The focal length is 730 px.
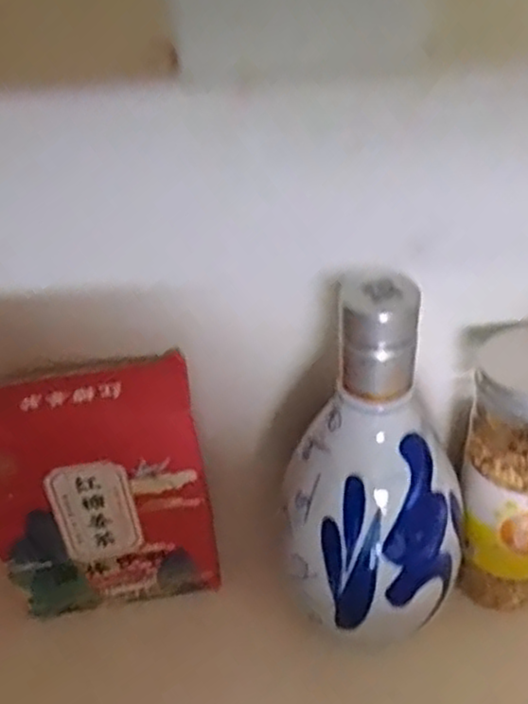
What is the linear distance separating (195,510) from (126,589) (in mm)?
71

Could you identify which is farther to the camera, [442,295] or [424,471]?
[442,295]

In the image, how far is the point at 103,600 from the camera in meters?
0.400

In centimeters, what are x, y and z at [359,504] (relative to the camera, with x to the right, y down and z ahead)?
(4.1, 6.7, 31.4)

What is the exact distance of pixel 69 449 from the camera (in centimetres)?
33.5

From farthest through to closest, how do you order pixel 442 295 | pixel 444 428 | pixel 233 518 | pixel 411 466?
1. pixel 233 518
2. pixel 444 428
3. pixel 442 295
4. pixel 411 466

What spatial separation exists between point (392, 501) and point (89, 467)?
141 mm

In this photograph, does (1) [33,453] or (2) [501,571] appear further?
(2) [501,571]

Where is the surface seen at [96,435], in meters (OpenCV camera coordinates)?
(-0.079, 0.040, 0.335)

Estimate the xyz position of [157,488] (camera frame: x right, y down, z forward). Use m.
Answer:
(-0.053, 0.069, 0.356)

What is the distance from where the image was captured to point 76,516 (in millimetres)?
356

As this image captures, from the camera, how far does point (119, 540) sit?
0.375m

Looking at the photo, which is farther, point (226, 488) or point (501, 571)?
point (226, 488)

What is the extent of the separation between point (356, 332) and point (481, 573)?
17.6 centimetres

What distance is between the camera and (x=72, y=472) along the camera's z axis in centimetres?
34.1

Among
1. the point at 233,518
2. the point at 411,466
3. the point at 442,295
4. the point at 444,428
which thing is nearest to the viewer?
the point at 411,466

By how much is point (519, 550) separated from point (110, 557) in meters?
0.209

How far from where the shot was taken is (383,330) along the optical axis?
11.07 inches

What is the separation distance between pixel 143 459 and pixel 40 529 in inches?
2.72

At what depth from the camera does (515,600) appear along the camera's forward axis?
0.388m

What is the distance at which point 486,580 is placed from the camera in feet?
1.258

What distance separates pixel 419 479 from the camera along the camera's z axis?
1.027 feet

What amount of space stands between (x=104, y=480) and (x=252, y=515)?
0.396 feet
